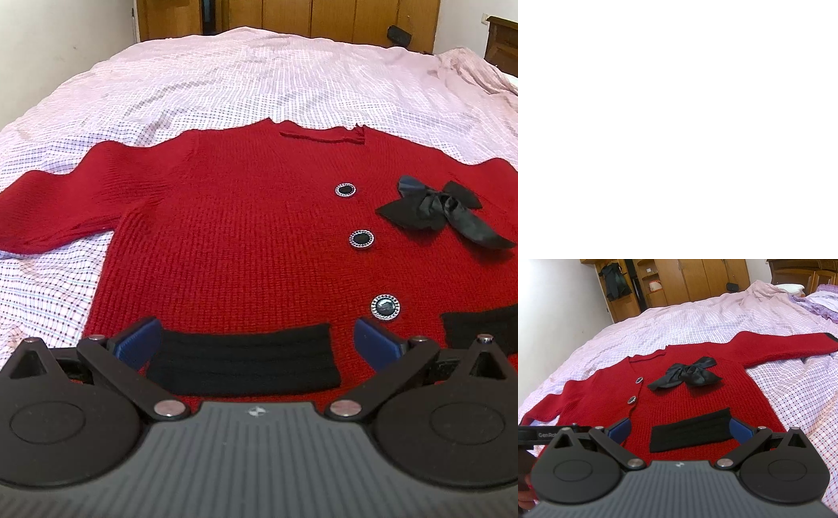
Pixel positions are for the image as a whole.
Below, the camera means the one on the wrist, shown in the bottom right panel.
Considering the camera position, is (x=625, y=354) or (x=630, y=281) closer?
(x=625, y=354)

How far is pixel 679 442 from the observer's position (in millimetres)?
183

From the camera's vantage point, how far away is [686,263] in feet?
6.666

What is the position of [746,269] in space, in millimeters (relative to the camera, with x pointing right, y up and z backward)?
(1284, 2239, -2006)

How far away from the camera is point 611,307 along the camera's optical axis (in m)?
2.962

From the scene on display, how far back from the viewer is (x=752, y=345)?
290 millimetres

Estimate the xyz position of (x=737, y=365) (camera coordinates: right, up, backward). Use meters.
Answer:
(0.111, 0.043, -0.268)

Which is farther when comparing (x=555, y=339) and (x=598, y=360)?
(x=555, y=339)

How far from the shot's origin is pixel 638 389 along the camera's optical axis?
314 mm

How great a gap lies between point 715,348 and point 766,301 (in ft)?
2.201

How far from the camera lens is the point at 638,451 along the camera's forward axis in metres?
0.192

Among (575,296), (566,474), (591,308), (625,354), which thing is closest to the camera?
(566,474)

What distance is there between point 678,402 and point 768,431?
0.575ft

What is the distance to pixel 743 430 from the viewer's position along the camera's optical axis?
103 millimetres

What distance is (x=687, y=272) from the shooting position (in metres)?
2.149

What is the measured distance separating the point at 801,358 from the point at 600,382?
0.518m

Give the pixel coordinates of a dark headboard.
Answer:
(806, 273)

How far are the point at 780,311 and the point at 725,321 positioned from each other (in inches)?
10.54
